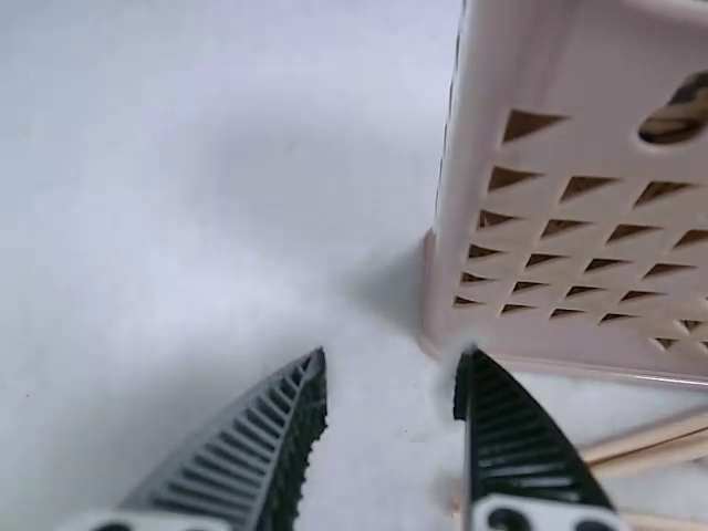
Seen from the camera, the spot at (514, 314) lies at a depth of 0.162 metres.
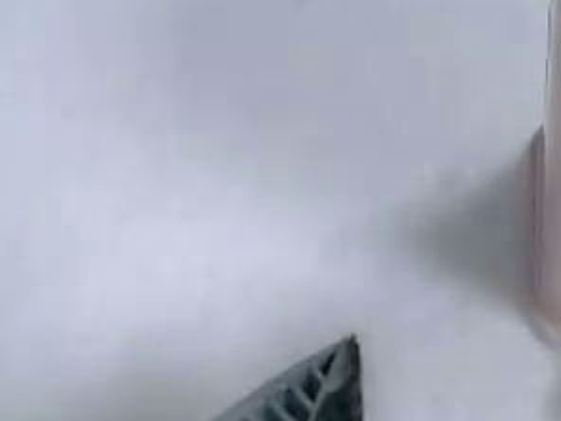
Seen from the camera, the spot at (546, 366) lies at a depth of 0.195 metres.
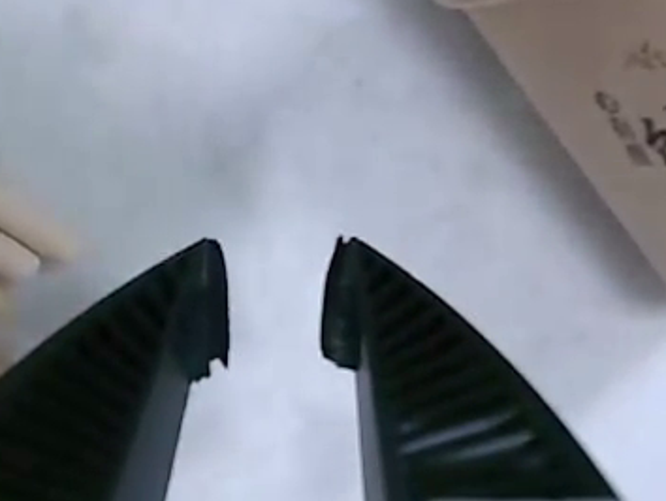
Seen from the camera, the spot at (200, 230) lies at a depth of 0.157 metres.
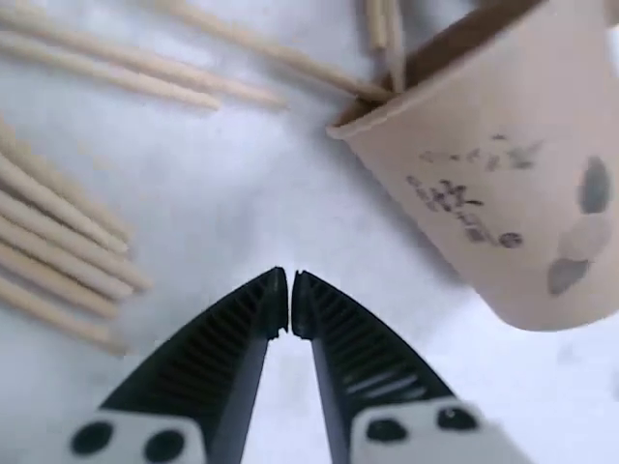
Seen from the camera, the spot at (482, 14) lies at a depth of 0.153 metres.
